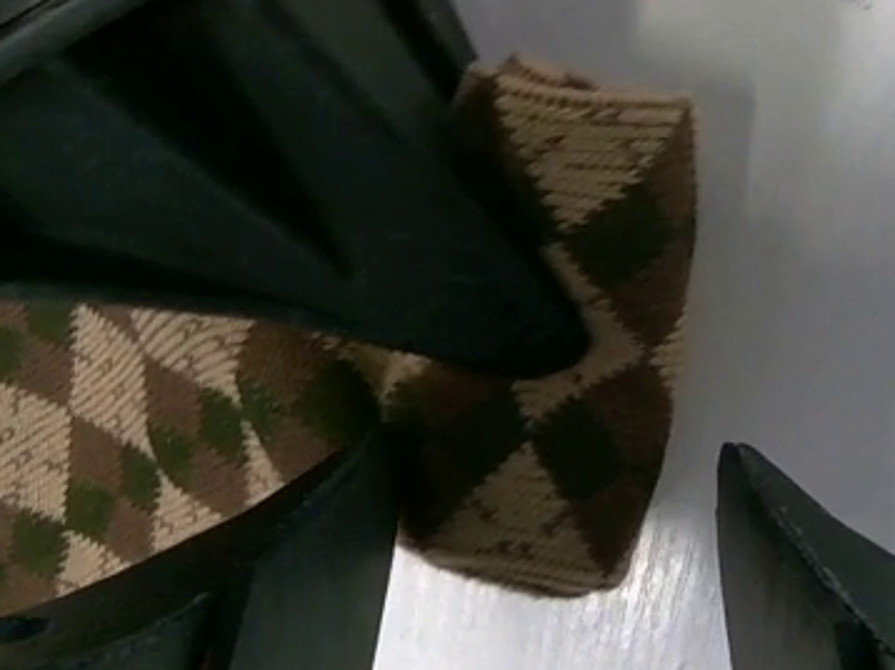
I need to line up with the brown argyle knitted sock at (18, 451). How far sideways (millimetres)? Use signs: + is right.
-110
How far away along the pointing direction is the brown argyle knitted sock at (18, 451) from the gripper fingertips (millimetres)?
24
